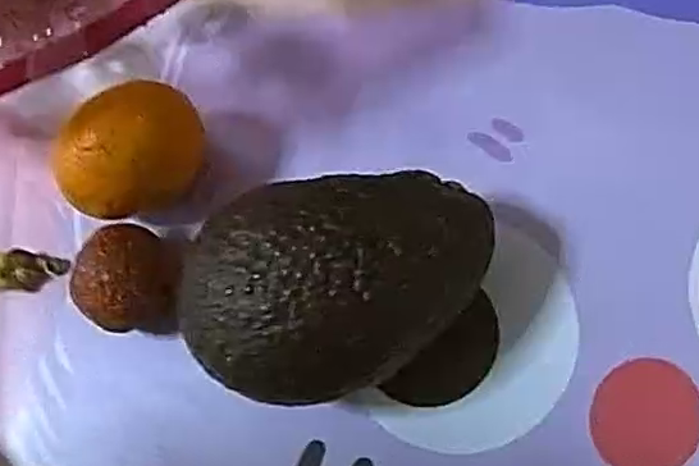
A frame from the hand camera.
**Question:** How long would the avocado be if I held it up to a ruler? Use centimeters.
**Answer:** 7.3cm

